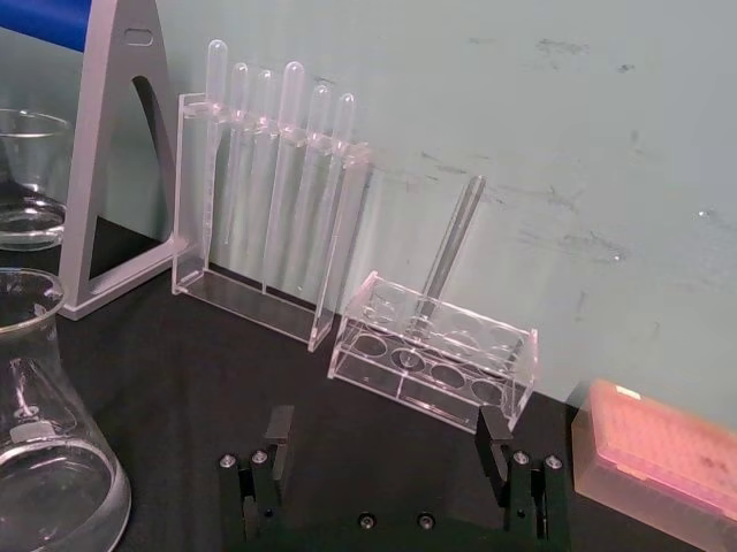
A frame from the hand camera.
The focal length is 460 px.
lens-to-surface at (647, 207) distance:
34.4 cm
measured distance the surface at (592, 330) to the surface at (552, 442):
10.3 cm
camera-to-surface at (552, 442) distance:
38.6 cm
